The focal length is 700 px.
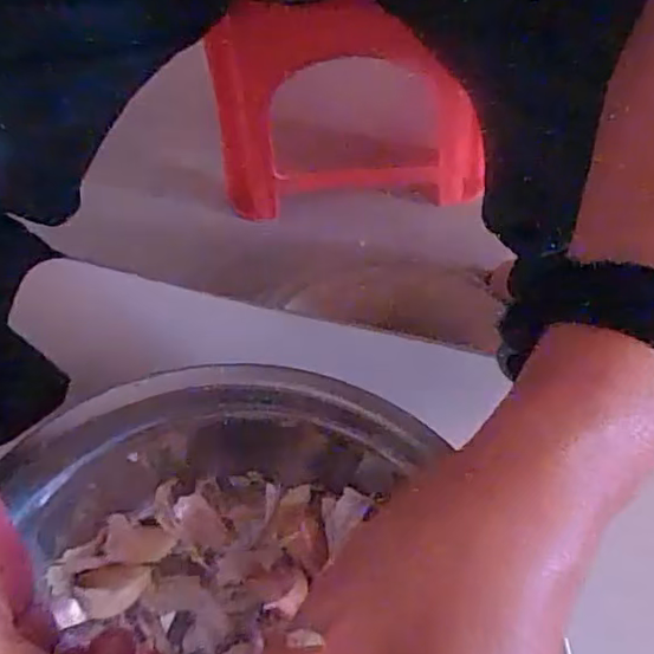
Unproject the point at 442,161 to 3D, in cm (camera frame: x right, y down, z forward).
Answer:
(12.1, -16.9, 71.4)

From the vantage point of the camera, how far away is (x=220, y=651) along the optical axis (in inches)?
11.32

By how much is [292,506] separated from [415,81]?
462 mm

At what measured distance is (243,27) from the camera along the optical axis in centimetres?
57.1

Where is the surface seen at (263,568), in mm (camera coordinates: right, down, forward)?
(-25, 100, 290)

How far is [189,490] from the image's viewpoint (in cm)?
30.0

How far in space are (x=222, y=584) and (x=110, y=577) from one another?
1.78 inches

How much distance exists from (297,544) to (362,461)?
1.70 inches

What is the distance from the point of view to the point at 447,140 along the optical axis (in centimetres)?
68.8

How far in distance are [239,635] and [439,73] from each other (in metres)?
0.509

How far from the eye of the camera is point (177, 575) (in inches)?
11.71

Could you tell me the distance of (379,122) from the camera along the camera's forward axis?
0.673m

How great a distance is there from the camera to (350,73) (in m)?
0.631

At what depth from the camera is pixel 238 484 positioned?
30.3 centimetres

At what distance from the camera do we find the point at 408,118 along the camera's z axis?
671mm

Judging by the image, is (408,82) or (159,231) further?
(159,231)

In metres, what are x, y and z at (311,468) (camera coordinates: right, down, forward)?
(-0.005, 0.061, 0.300)

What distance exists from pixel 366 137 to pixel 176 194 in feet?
0.945

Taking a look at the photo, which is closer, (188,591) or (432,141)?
(188,591)

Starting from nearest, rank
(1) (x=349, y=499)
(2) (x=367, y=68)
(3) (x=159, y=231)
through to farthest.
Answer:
(1) (x=349, y=499) < (2) (x=367, y=68) < (3) (x=159, y=231)

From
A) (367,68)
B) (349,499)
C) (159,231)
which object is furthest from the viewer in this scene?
(159,231)

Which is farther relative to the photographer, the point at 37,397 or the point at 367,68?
the point at 367,68

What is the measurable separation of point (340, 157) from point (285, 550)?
0.490m
